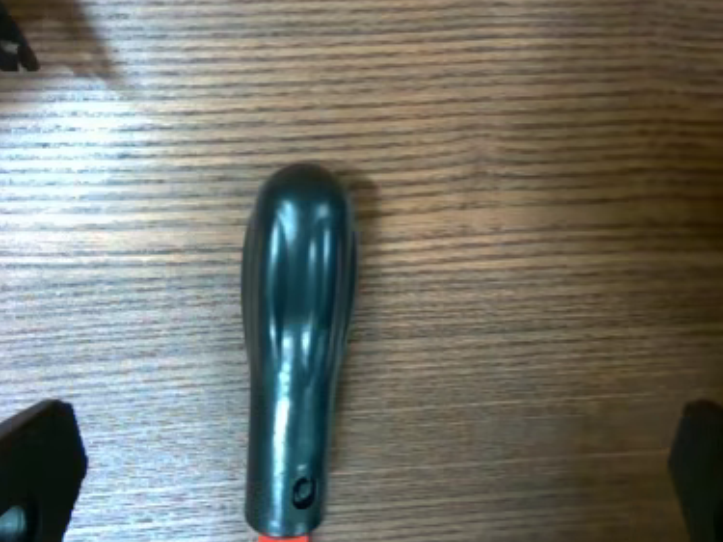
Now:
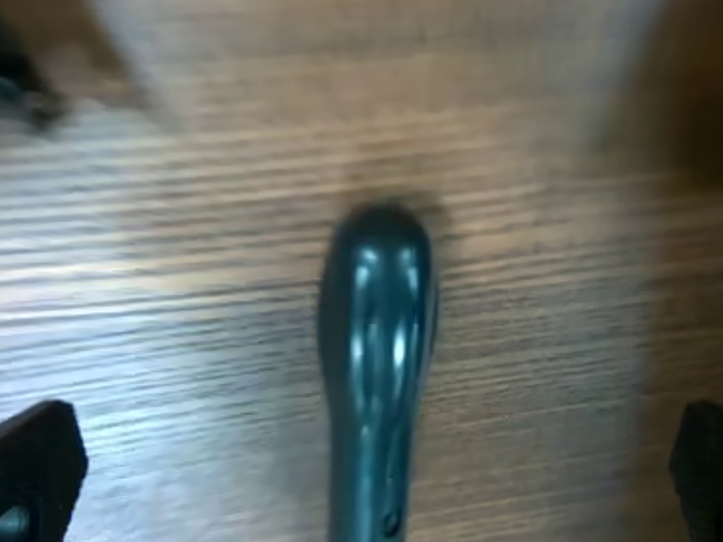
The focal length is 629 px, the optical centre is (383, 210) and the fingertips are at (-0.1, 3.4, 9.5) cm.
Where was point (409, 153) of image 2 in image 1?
[342, 131]
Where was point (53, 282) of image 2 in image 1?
[13, 230]
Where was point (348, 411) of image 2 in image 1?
[264, 369]
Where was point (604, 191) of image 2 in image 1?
[530, 178]
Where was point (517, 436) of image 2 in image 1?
[448, 429]
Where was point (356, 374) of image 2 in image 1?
[273, 331]
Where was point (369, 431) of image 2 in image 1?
[283, 388]
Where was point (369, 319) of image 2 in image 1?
[286, 273]
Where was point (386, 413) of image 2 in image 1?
[300, 369]
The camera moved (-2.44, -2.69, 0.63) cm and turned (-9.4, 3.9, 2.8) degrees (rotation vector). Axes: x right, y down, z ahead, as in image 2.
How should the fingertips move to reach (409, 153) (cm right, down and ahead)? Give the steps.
Same point in image 1: (342, 131)
Lens distortion: small
Without the rotation = (342, 131) rotated by (9.4, -3.9, -2.8) degrees = (290, 25)
Shift in y = 25 - 153 = -128 px
Pixels from centre = 25 - 210 = -185 px
Depth = (focal length × move down - pixels from centre × move ahead) / shift = (629 × (-2.69) - (-185) × 0.63) / (-128) = (-1692.01 - (-116.55)) / (-128) = -1575.46 / (-128) = 12.3 cm
Right of the camera = (x - centre x) × depth / focal length = (409 - 383) × 12.3 / 629 = 0.5 cm
Down from the camera = (y - centre y) × depth / focal length = (153 - 210) × 12.3 / 629 = -1.1 cm
From the fingertips = (right, down, depth) - fingertips = (0.5, -1.1, 12.3) - (-0.1, 3.4, 9.5) = (0.6, -4.5, 2.8) cm
Would the fingertips close on that exact spot? no
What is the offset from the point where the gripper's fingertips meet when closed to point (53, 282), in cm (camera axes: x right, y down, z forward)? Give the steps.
Same point in image 1: (13, 230)
Lens distortion: small
Without the rotation = (13, 230) rotated by (9.4, -3.9, -2.8) degrees = (-51, 145)
Shift in y = 145 - 282 = -137 px
Pixels from centre = 145 - 210 = -65 px
Depth = (focal length × move down - pixels from centre × move ahead) / shift = (629 × (-2.69) - (-65) × 0.63) / (-137) = (-1692.01 - (-40.95)) / (-137) = -1651.06 / (-137) = 12.1 cm
Right of the camera = (x - centre x) × depth / focal length = (53 - 383) × 12.1 / 629 = -6.3 cm
Down from the camera = (y - centre y) × depth / focal length = (282 - 210) × 12.1 / 629 = 1.4 cm
From the fingertips = (right, down, depth) - fingertips = (-6.3, 1.4, 12.1) - (-0.1, 3.4, 9.5) = (-6.2, -2.0, 2.6) cm
Would the fingertips close on that exact spot? no
